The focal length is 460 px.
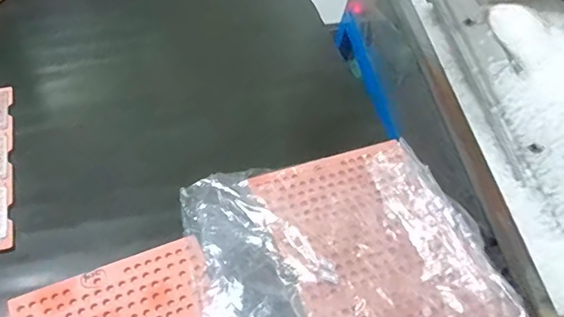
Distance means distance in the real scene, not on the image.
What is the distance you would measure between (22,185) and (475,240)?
2.364ft

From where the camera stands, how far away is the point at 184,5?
3.459 feet

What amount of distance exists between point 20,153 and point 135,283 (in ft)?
1.113

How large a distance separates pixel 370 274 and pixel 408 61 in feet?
1.856

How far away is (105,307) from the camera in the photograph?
0.613 m

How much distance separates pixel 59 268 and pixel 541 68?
99.1 cm

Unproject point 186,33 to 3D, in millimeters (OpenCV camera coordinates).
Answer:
(-215, -274, 1032)

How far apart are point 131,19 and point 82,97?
0.801 feet

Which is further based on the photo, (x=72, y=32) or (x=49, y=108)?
(x=72, y=32)

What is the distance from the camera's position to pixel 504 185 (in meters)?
0.939

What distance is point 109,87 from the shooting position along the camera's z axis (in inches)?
35.72

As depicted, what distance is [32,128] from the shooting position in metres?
0.809

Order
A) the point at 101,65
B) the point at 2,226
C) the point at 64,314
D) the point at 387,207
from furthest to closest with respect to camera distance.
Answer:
the point at 101,65 > the point at 387,207 > the point at 2,226 > the point at 64,314

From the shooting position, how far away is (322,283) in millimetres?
688

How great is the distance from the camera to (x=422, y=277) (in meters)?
0.713

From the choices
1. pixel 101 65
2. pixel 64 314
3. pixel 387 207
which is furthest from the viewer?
pixel 101 65

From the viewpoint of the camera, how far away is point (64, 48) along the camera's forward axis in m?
0.977

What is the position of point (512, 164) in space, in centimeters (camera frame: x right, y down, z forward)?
(41.9, 1.6, 96.1)

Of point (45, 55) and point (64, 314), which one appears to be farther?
point (45, 55)

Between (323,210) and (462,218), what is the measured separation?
20.7 centimetres

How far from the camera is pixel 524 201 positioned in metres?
0.911

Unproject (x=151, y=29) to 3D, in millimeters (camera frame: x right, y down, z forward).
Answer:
(-290, -285, 1018)

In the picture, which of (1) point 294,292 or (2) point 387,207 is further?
(2) point 387,207
